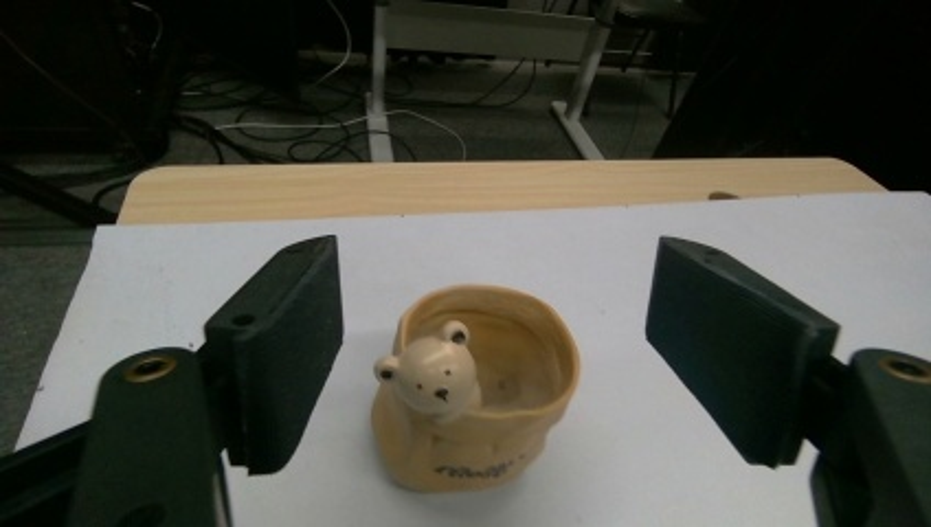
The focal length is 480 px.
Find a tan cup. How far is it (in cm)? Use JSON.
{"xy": [470, 453], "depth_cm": 19.1}
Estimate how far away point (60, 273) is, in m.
1.052
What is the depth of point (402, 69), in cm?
194.9
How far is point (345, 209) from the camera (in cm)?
39.2
